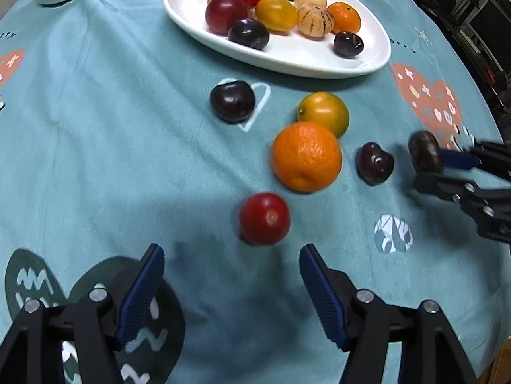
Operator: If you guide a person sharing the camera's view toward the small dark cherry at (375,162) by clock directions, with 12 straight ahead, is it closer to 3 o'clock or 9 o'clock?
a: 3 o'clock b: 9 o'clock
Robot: a
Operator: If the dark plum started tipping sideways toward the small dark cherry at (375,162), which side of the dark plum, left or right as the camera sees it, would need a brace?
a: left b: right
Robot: b
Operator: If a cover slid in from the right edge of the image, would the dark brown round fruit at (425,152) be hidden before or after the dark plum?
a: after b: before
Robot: b
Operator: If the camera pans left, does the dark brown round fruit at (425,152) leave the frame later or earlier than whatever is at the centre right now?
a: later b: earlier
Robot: b
